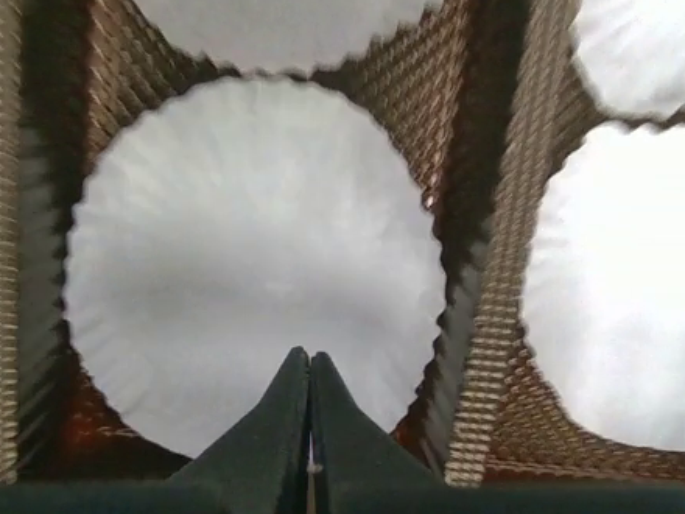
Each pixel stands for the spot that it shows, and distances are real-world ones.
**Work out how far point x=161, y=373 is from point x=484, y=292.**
0.089 meters

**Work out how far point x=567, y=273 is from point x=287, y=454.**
0.125 meters

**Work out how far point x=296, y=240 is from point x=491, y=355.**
0.058 meters

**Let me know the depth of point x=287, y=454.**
0.089 meters

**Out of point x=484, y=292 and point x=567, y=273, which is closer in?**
point x=484, y=292

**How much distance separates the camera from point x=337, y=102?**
0.174 meters

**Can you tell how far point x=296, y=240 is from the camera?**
0.179 meters

